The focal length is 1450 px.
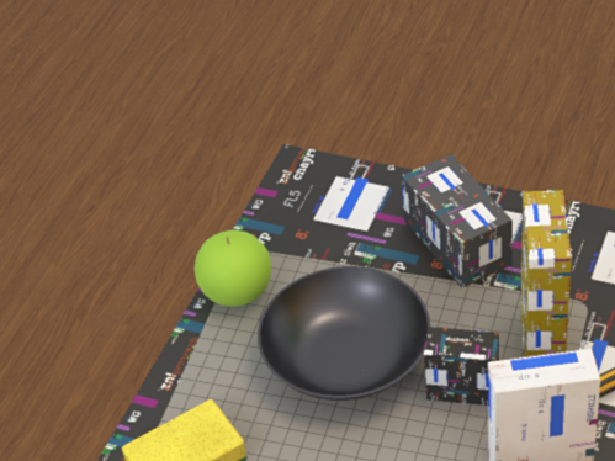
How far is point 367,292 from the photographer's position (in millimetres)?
1558

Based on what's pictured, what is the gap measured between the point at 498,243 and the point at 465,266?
44 millimetres

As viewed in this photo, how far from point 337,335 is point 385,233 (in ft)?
0.537

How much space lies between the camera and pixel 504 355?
1.507 m

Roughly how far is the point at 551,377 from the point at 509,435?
76 mm

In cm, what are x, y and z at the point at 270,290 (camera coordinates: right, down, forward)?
(-4.1, 6.6, 160.5)

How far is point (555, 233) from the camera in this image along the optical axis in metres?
1.363

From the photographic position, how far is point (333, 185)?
1716 millimetres

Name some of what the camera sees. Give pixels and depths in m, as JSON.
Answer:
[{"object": "sponge", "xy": [184, 454], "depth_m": 1.418}, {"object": "bowl", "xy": [344, 333], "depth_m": 1.545}, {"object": "box", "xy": [457, 221], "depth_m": 1.551}]

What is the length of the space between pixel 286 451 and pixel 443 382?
171 millimetres

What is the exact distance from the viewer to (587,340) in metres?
1.513

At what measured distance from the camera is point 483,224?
154.4cm

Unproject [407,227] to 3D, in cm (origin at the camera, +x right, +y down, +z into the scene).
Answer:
(11.4, -0.4, 165.5)

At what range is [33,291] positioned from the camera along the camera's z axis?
2.927 metres

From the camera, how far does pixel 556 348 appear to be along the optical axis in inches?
56.40
